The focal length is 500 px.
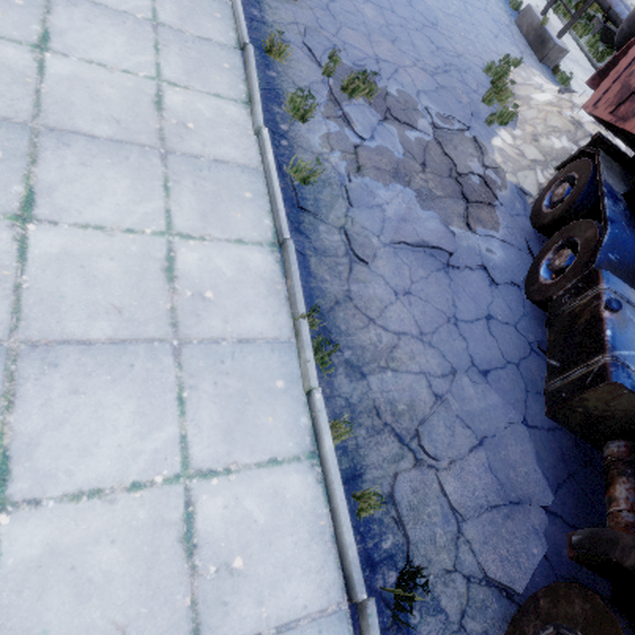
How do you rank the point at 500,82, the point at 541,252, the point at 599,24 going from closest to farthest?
the point at 541,252
the point at 500,82
the point at 599,24

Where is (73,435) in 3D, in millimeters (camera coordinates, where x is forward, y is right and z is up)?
(3530, -1486, -710)

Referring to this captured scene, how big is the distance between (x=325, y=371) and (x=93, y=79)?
3.56m

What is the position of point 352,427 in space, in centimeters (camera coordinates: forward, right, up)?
(438, 33, -91)

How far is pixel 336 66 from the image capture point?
22.9 ft

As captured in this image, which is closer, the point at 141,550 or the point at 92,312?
the point at 141,550

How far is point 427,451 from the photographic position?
4.49 m

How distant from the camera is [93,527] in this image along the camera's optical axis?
131 inches

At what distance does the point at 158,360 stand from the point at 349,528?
185cm

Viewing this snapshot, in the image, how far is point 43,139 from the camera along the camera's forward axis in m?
4.43

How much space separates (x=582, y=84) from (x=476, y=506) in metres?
12.9

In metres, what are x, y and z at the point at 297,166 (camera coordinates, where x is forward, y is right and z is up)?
(5.28, -0.19, 1.62)

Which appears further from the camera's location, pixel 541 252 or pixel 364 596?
pixel 541 252

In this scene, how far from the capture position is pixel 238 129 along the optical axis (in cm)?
552

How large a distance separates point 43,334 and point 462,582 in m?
3.62

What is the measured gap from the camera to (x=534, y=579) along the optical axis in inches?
175

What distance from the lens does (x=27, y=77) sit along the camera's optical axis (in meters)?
4.65

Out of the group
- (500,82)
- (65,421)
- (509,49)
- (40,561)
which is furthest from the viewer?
(509,49)

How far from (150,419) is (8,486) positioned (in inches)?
31.9

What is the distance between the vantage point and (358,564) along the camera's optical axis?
3.73 metres

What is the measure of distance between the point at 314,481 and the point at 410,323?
77.0 inches

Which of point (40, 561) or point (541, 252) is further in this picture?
point (541, 252)

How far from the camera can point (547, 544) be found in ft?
15.3
